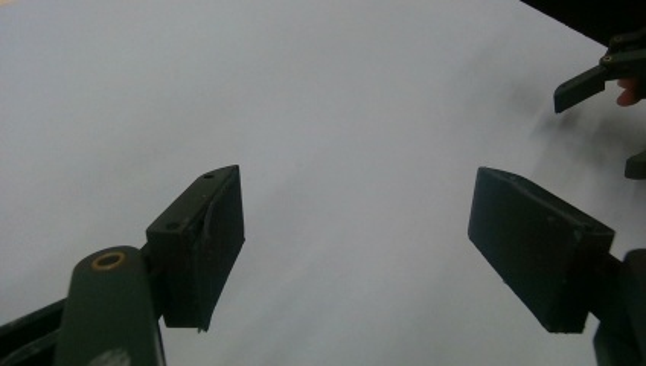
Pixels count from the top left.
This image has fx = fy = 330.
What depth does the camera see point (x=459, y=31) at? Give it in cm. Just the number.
35

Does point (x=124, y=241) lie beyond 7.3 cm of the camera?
yes

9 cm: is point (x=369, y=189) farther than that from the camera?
yes

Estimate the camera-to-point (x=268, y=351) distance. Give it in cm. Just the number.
16

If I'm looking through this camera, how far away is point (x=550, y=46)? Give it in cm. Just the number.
37

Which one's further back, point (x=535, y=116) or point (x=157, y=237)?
point (x=535, y=116)

